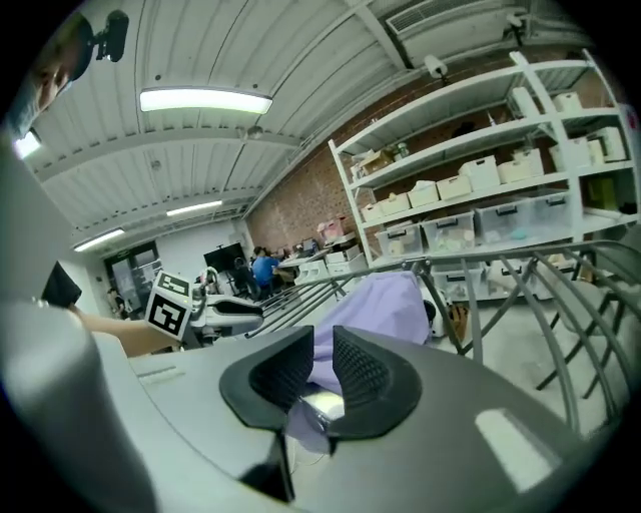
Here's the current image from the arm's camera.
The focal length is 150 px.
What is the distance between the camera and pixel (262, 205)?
roughly 396 centimeters

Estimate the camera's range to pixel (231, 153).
roughly 208 centimeters

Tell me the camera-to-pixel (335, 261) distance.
roughly 213 centimeters

